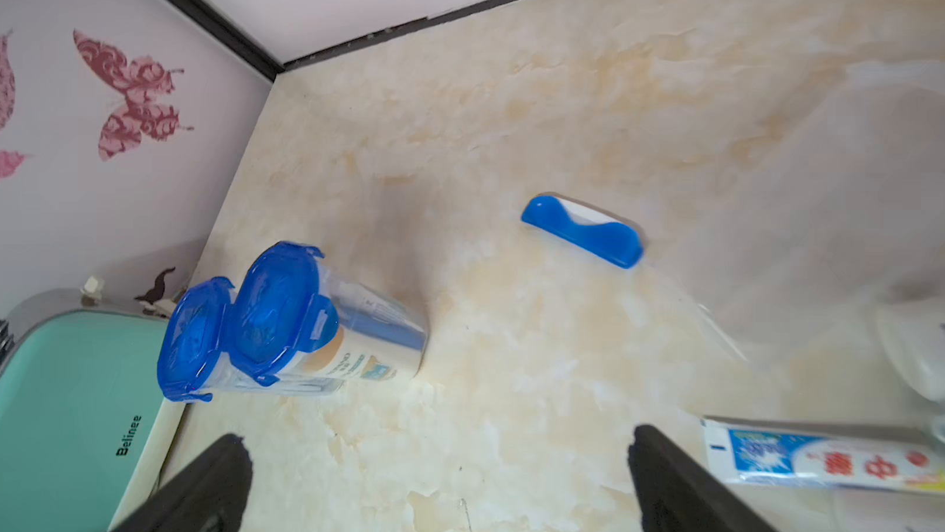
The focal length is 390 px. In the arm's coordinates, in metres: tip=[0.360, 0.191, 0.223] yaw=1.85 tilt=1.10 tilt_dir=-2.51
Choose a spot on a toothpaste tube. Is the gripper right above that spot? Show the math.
Toothpaste tube: at (822, 460)
Spot straight below the gripper: (625, 469)
Gap right in the picture ~ 0.096 m
Gap up in the picture ~ 0.004 m
Picture right, in the arm's axes = (cos(yaw), sin(yaw)) = (cos(1.85), sin(1.85)) = (-0.276, 0.961)
Picture up, in the arm's axes = (-sin(yaw), cos(yaw)) = (-0.961, -0.276)
Move = gap right * picture right + gap up * picture up = 0.096 * (-0.276, 0.961) + 0.004 * (-0.961, -0.276) = (-0.030, 0.091) m
Target = tip + move = (0.360, 0.191) + (-0.030, 0.091) = (0.330, 0.282) m
Distance to move = sqrt((-0.030)**2 + 0.091**2) = 0.096 m
Lined up (within 0.02 m)? 0.096 >= 0.02, so no
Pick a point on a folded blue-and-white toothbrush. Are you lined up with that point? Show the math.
Folded blue-and-white toothbrush: at (583, 232)
Spot straight below the gripper: (625, 469)
Gap right in the picture ~ 0.003 m
Gap up in the picture ~ 0.153 m
Picture right, in the arm's axes = (cos(yaw), sin(yaw)) = (cos(1.85), sin(1.85)) = (-0.276, 0.961)
Picture up, in the arm's axes = (-sin(yaw), cos(yaw)) = (-0.961, -0.276)
Move = gap right * picture right + gap up * picture up = 0.003 * (-0.276, 0.961) + 0.153 * (-0.961, -0.276) = (-0.148, -0.039) m
Target = tip + move = (0.360, 0.191) + (-0.148, -0.039) = (0.212, 0.152) m
Distance to move = sqrt((-0.148)**2 + (-0.039)**2) = 0.153 m
Lined up (within 0.02 m)? 0.153 >= 0.02, so no
